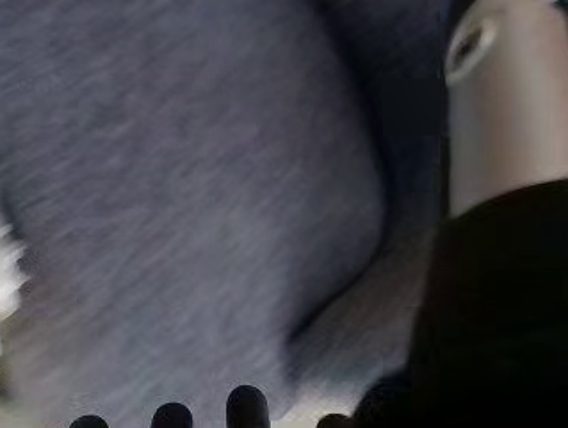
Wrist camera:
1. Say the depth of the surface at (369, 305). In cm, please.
Somewhere near 48.6 centimeters.
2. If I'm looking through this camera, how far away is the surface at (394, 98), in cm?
I'd say 83.6 centimeters.
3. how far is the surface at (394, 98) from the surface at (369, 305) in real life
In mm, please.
Looks like 431 millimeters.
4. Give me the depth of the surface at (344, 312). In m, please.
I'd estimate 0.495 meters.
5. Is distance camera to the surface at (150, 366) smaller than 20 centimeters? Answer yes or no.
no
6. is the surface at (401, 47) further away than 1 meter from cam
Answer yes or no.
no
